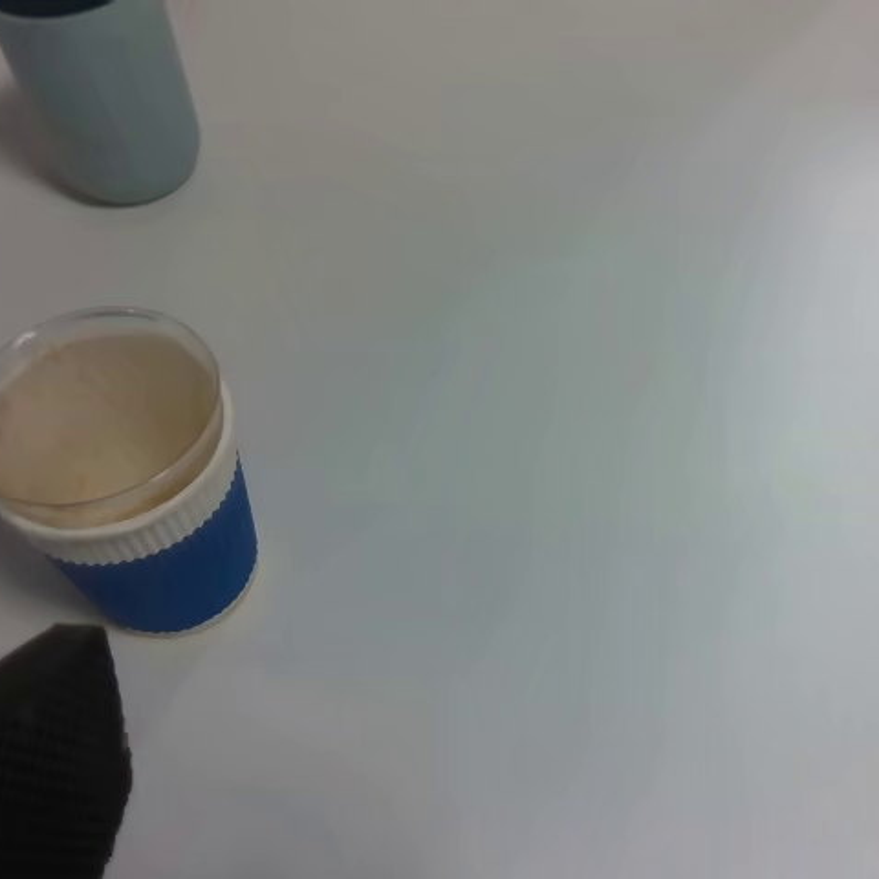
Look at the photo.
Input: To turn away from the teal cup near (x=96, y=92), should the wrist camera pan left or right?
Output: right
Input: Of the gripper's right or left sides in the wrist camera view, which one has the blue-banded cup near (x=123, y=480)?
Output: left
